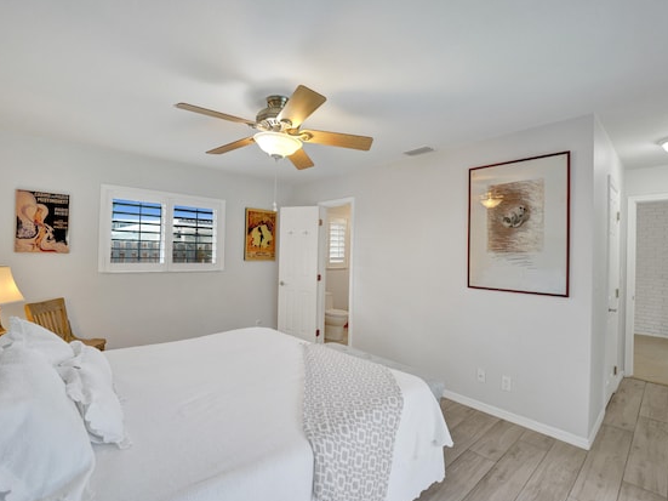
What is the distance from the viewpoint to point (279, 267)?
4923 mm

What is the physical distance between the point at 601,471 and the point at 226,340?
8.94 feet

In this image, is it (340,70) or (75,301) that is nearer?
(340,70)

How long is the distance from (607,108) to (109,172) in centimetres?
443

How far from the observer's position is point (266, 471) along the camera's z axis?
3.85 feet

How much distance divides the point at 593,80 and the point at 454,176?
1.40 m

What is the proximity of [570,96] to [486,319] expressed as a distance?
71.8 inches

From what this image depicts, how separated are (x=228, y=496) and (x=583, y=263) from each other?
2.66 metres

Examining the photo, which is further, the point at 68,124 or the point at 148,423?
the point at 68,124

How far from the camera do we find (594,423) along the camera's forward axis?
2605mm

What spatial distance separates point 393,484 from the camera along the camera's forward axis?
1.65 meters

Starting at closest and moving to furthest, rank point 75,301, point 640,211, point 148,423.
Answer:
point 148,423 < point 75,301 < point 640,211

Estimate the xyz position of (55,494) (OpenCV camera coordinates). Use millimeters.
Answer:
(-742, 649, 931)

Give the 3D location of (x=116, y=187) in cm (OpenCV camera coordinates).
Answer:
(-227, -66, 368)

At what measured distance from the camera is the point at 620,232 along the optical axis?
3.65 m

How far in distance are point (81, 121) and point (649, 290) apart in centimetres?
800

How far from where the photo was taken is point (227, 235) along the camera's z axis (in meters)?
4.53

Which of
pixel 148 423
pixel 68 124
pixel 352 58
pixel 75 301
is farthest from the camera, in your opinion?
pixel 75 301

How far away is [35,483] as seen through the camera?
917 millimetres

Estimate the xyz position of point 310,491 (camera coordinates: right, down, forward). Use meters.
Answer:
(-0.09, 0.91, 1.29)

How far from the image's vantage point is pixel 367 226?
4.18m

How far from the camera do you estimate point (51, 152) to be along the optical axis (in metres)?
3.34

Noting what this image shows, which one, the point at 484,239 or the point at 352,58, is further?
the point at 484,239
